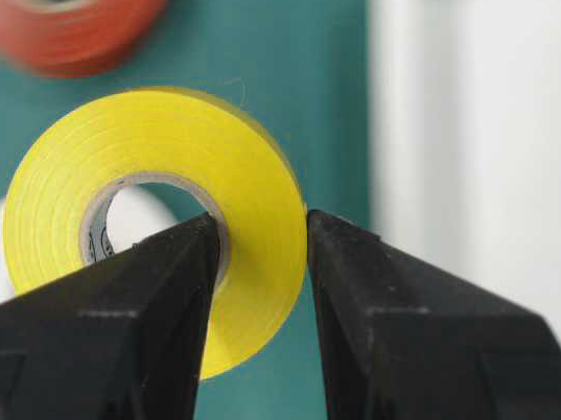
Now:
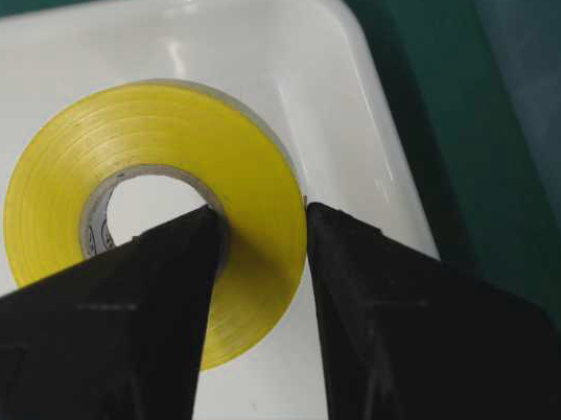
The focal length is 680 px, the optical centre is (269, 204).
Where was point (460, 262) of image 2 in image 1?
on the gripper
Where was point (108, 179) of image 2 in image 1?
moved
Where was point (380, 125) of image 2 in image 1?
out of view
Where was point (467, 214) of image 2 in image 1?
out of view
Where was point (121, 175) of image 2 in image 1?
moved
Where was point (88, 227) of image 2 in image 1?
moved
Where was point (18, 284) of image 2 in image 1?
on the gripper
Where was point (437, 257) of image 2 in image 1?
on the gripper
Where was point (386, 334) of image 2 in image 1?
on the gripper
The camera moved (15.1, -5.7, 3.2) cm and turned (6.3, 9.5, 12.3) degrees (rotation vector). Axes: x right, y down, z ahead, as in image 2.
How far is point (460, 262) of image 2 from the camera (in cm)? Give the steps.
In image 1: it moves with the camera, so can't triangulate
Estimated depth ~ 10.8 cm
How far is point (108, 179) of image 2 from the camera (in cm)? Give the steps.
In image 1: it moved, so can't triangulate
Estimated depth ~ 14.5 cm
